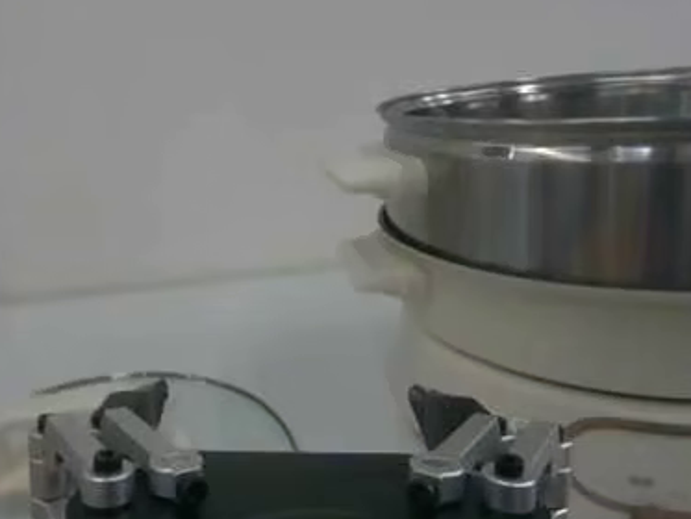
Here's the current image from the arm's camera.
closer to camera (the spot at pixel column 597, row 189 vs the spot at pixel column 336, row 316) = spot at pixel column 597, row 189
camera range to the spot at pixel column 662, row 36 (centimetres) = 73
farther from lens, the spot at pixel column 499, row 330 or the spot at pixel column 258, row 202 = spot at pixel column 258, row 202
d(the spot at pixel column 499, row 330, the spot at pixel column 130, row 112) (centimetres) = 50
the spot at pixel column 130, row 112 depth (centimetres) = 66
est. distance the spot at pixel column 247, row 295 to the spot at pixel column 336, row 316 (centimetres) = 12
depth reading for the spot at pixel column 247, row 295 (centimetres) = 69
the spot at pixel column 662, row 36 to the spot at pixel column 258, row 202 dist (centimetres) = 50
